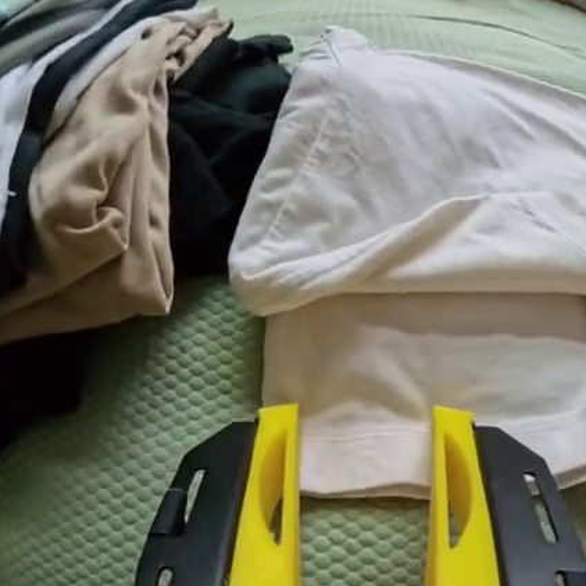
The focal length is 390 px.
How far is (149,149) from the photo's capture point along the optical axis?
0.536 ft

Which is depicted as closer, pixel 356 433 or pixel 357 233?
pixel 356 433

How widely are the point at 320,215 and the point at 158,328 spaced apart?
0.086 meters

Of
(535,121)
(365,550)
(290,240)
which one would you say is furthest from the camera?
(535,121)

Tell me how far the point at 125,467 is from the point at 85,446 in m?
0.023

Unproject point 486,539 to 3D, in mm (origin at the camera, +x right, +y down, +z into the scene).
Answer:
(40, 49, 62)

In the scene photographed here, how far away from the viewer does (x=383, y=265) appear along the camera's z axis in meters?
0.156

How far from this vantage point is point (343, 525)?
0.125 m

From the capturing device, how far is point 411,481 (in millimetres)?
128

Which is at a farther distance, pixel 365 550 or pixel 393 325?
pixel 393 325

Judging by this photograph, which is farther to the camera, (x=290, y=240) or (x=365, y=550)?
(x=290, y=240)

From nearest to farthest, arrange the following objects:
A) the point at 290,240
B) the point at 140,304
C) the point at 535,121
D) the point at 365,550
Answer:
the point at 365,550 < the point at 140,304 < the point at 290,240 < the point at 535,121

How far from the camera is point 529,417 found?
5.37 inches

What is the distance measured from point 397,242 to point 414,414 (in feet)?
0.231

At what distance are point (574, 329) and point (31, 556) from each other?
26.4cm

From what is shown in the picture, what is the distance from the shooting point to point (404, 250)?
0.158m

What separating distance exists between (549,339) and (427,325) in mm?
58

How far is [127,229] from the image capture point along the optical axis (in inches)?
5.53

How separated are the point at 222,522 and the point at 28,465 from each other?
129 mm

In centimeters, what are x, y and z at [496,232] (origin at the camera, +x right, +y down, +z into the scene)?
(8.7, -3.2, 16.1)

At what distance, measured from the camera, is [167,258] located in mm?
153

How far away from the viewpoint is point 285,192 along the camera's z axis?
0.181 meters

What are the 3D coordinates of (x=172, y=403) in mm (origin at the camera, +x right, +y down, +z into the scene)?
(-51, 43, 156)
